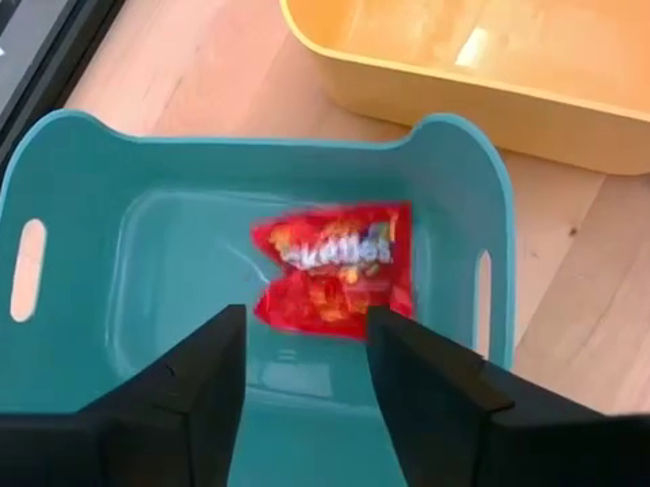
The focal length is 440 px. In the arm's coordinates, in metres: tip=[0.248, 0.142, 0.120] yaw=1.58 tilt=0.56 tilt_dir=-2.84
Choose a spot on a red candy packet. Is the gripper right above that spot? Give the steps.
Red candy packet: pixel (339, 248)
Spot straight below the gripper: (335, 328)
Error right in the picture ~ 0.002 m
Error up in the picture ~ 0.040 m
Picture right, in the arm's axes = (cos(yaw), sin(yaw)) = (cos(1.58), sin(1.58)) = (-0.009, 1.000)
Picture up, in the arm's axes = (-sin(yaw), cos(yaw)) = (-1.000, -0.009)
Move = error right * picture right + error up * picture up = 0.002 * (-0.009, 1.000) + 0.040 * (-1.000, -0.009) = (-0.040, 0.002) m
Target = tip + move = (0.248, 0.142) + (-0.040, 0.002) = (0.208, 0.144) m
Distance to move = sqrt((-0.040)**2 + 0.002**2) = 0.040 m
Lined up (within 0.02 m)? 0.040 >= 0.02, so no
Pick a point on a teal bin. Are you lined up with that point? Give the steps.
Teal bin: pixel (145, 204)
Spot straight below the gripper: (335, 328)
Error right in the picture ~ -0.110 m
Error up in the picture ~ 0.072 m
Picture right, in the arm's axes = (cos(yaw), sin(yaw)) = (cos(1.58), sin(1.58)) = (-0.009, 1.000)
Picture up, in the arm's axes = (-sin(yaw), cos(yaw)) = (-1.000, -0.009)
Move = error right * picture right + error up * picture up = -0.110 * (-0.009, 1.000) + 0.072 * (-1.000, -0.009) = (-0.071, -0.111) m
Target = tip + move = (0.248, 0.142) + (-0.071, -0.111) = (0.177, 0.031) m
Distance to move = sqrt((-0.071)**2 + (-0.111)**2) = 0.132 m
Lined up (within 0.02 m)? 0.132 >= 0.02, so no
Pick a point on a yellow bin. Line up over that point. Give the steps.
Yellow bin: pixel (570, 73)
Spot straight below the gripper: (335, 328)
Error right in the picture ~ 0.125 m
Error up in the picture ~ 0.132 m
Picture right, in the arm's axes = (cos(yaw), sin(yaw)) = (cos(1.58), sin(1.58)) = (-0.009, 1.000)
Picture up, in the arm's axes = (-sin(yaw), cos(yaw)) = (-1.000, -0.009)
Move = error right * picture right + error up * picture up = 0.125 * (-0.009, 1.000) + 0.132 * (-1.000, -0.009) = (-0.133, 0.124) m
Target = tip + move = (0.248, 0.142) + (-0.133, 0.124) = (0.115, 0.266) m
Distance to move = sqrt((-0.133)**2 + 0.124**2) = 0.182 m
Already lined up (within 0.02 m)? 0.182 >= 0.02, so no
